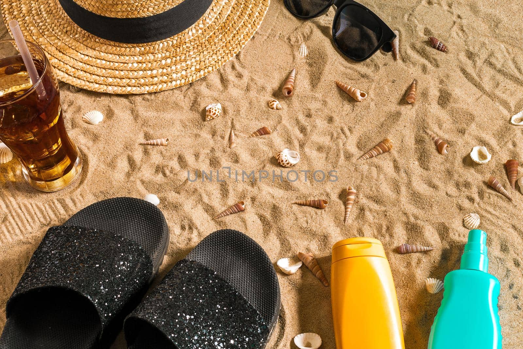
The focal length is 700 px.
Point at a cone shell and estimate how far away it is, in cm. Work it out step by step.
Position in the image: (413, 248)
Opposite edges: (397, 249), (433, 248)
Size in the image = √((433 − 397)² + (249 − 248)²) = 36 px
Real size ≈ 3.4 cm
Depth = focal length × real size / size in the image = 700 × 3.4 / 36 = 66.1 cm
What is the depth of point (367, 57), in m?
0.777
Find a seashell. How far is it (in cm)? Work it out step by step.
Position in the image: (349, 202)
Opposite edges: (345, 223), (351, 186)
Size in the image = √((351 − 345)² + (223 − 186)²) = 37 px
Real size ≈ 3.6 cm
Depth = focal length × real size / size in the image = 700 × 3.6 / 37 = 68.1 cm
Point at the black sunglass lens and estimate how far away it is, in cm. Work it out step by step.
Position in the image: (357, 32)
Opposite edges: (347, 6), (365, 56)
Size in the image = √((365 − 347)² + (56 − 6)²) = 53 px
Real size ≈ 6.0 cm
Depth = focal length × real size / size in the image = 700 × 6.0 / 53 = 79.2 cm
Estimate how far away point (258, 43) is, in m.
0.799
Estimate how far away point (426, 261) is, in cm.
65.4
